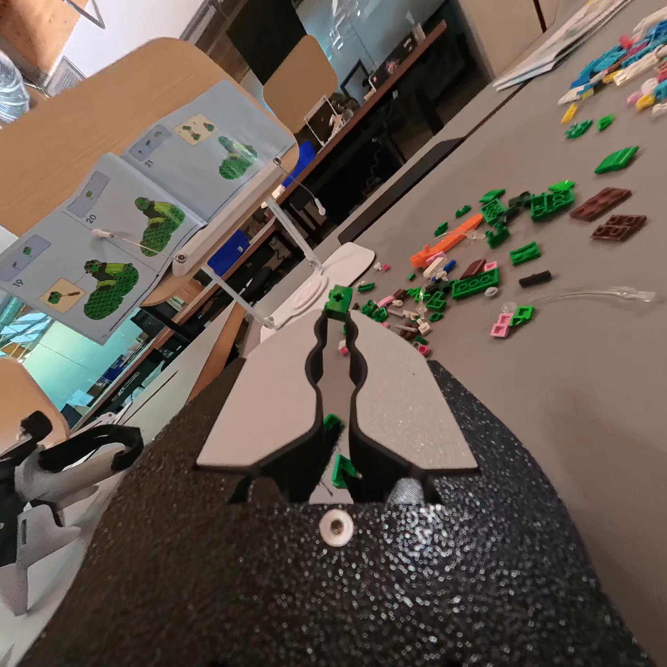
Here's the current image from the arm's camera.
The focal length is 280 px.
closer one (the small green brick at 338,296, the open instruction booklet at 143,202): the small green brick
closer one (pixel 214,89, the grey table at 541,378): the grey table at 541,378
closer one (pixel 178,375, pixel 594,419): pixel 594,419
closer one (pixel 497,281, pixel 154,350): pixel 497,281
closer one (pixel 348,116, pixel 60,478): pixel 60,478
